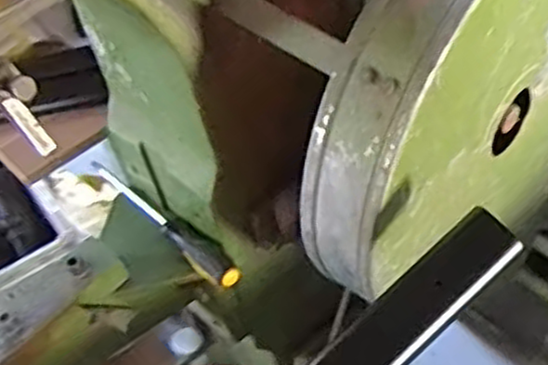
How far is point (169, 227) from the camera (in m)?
0.775
